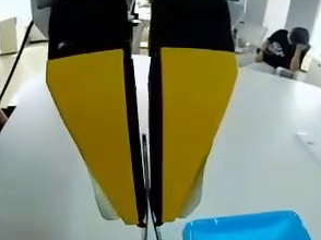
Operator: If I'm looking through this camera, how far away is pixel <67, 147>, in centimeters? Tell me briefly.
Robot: Pixel <67, 147> lies at roughly 30.7 cm from the camera.
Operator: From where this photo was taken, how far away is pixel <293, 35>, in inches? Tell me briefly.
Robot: Pixel <293, 35> appears at a camera distance of 68.7 in.
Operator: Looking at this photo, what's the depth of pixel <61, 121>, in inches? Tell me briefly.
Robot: Pixel <61, 121> lies at roughly 14.4 in from the camera.
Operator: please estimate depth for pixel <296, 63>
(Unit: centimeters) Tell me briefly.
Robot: The z-distance from the camera to pixel <296, 63> is 184.6 cm.
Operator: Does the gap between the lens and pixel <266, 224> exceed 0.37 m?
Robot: No
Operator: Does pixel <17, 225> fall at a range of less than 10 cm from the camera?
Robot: No
